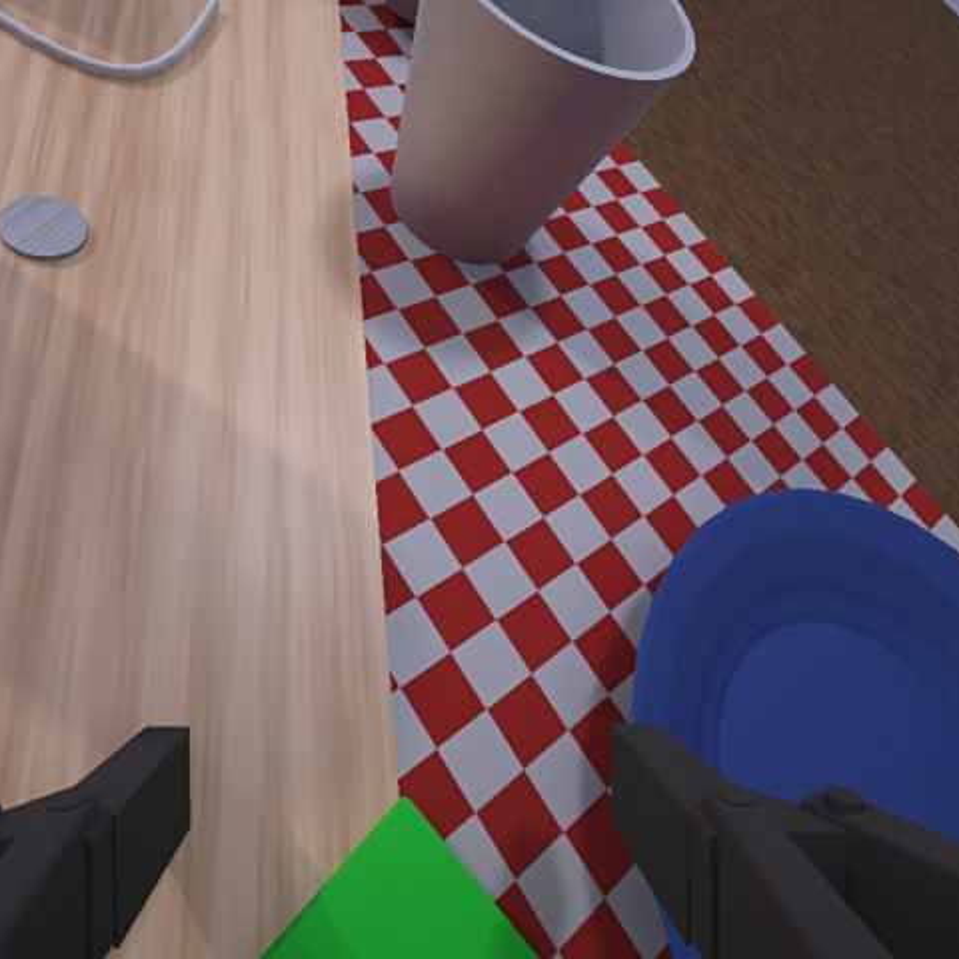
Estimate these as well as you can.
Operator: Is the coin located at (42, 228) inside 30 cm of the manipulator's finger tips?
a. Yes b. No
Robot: a.
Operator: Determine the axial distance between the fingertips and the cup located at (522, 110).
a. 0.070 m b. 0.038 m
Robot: b.
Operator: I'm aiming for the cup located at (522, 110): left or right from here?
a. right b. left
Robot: a.
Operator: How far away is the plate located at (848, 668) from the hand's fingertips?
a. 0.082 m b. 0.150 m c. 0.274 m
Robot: b.
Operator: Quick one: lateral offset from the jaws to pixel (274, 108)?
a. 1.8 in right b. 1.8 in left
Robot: b.
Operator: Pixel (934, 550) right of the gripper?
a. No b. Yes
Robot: b.
